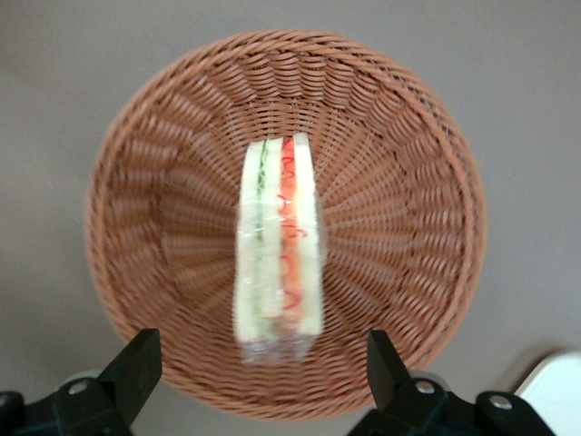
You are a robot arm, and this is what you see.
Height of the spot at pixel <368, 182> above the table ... 17 mm
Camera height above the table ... 306 mm
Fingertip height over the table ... 154 mm
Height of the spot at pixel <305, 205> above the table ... 101 mm
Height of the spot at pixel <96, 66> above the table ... 0 mm
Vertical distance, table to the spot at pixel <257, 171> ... 86 mm
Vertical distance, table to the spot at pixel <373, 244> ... 15 mm
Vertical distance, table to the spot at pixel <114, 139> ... 53 mm
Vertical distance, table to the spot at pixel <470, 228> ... 60 mm
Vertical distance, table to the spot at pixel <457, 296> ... 60 mm
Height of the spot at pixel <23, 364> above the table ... 0 mm
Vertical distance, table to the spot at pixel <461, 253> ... 54 mm
